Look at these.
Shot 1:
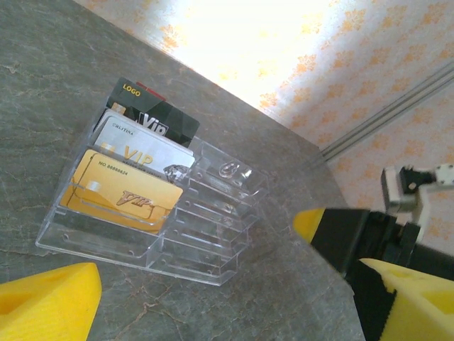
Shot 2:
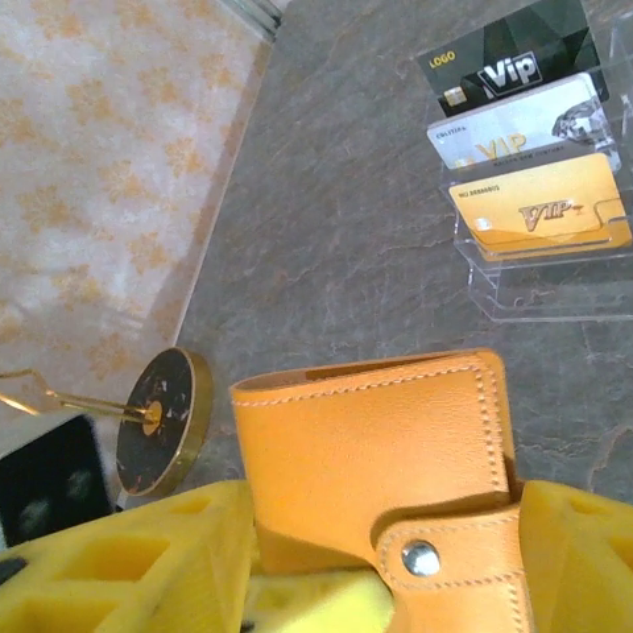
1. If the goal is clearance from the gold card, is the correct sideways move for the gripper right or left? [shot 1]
right
